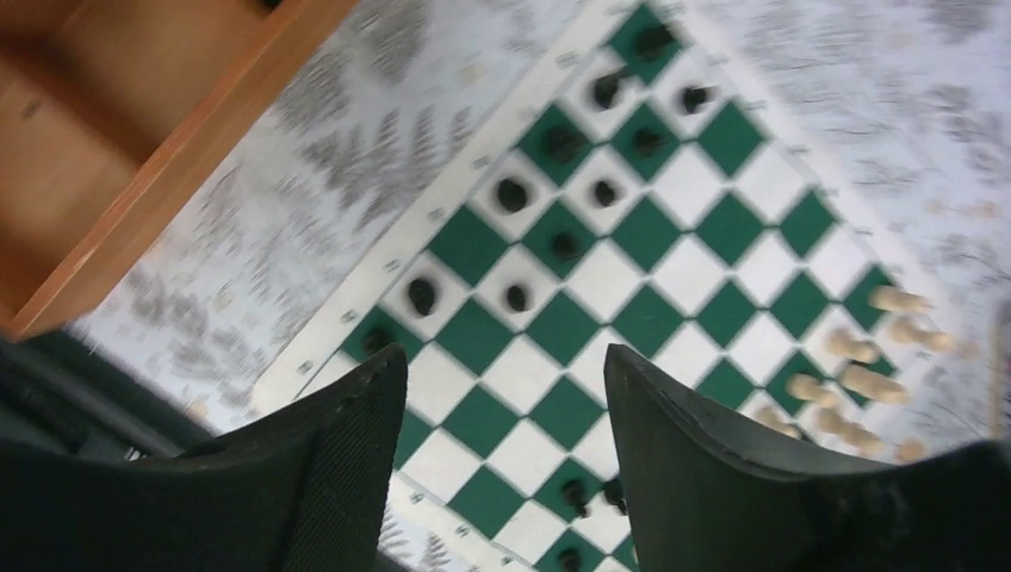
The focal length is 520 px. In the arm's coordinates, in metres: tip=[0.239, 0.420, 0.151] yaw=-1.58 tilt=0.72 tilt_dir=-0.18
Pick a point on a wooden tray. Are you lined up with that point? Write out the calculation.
Wooden tray: pixel (142, 80)
Spot straight below the gripper: (472, 282)
Offset right in the picture ≈ -0.159 m
Offset up in the picture ≈ 0.106 m
Picture right, in the arm's axes = (cos(yaw), sin(yaw)) = (cos(-1.58), sin(-1.58)) = (-0.009, -1.000)
Picture up, in the arm's axes = (-sin(yaw), cos(yaw)) = (1.000, -0.009)
Move = offset right × picture right + offset up × picture up = -0.159 × (-0.009, -1.000) + 0.106 × (1.000, -0.009) = (0.107, 0.158) m
New position = tip + move = (0.239, 0.420) + (0.107, 0.158) = (0.346, 0.578) m
Distance to move = √(0.107² + 0.158²) = 0.191 m
Lined up (within 0.02 m)? 0.191 ≥ 0.02, so no
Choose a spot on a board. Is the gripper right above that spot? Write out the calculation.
Board: pixel (735, 256)
Spot straight below the gripper: (472, 282)
Offset right in the picture ≈ 0.161 m
Offset up in the picture ≈ 0.010 m
Picture right, in the arm's axes = (cos(yaw), sin(yaw)) = (cos(-1.58), sin(-1.58)) = (-0.009, -1.000)
Picture up, in the arm's axes = (-sin(yaw), cos(yaw)) = (1.000, -0.009)
Move = offset right × picture right + offset up × picture up = 0.161 × (-0.009, -1.000) + 0.010 × (1.000, -0.009) = (0.009, -0.161) m
New position = tip + move = (0.239, 0.420) + (0.009, -0.161) = (0.248, 0.259) m
Distance to move = √(0.009² + (-0.161)²) = 0.161 m
Lined up (within 0.02 m)? 0.161 ≥ 0.02, so no
